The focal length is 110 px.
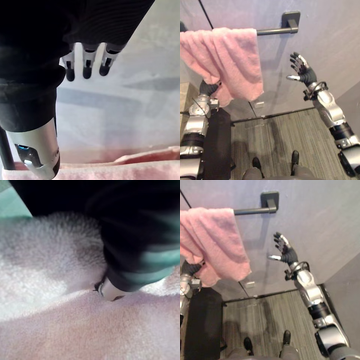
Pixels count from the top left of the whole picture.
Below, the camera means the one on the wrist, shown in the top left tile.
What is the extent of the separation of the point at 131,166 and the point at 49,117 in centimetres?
21.0

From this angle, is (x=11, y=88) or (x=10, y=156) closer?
(x=11, y=88)

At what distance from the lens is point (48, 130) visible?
7.6cm

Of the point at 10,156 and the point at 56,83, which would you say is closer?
the point at 56,83

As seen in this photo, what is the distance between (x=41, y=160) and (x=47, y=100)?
5.6cm

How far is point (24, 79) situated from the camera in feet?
0.173

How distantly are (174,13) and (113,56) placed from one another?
147 millimetres

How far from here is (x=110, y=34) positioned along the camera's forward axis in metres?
0.075

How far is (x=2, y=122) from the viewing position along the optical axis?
6.0 centimetres

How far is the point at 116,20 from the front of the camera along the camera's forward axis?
6.5 centimetres

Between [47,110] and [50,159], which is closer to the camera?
[47,110]

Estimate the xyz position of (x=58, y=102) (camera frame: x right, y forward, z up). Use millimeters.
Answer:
(-65, 233, -27)

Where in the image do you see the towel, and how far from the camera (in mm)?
[123, 168], 203 mm

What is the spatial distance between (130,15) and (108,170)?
0.238 m

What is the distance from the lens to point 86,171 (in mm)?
206

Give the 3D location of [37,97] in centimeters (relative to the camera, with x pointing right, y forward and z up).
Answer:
(-2.8, 6.0, -0.4)

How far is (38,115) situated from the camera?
65 mm

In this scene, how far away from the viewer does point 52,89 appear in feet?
0.206
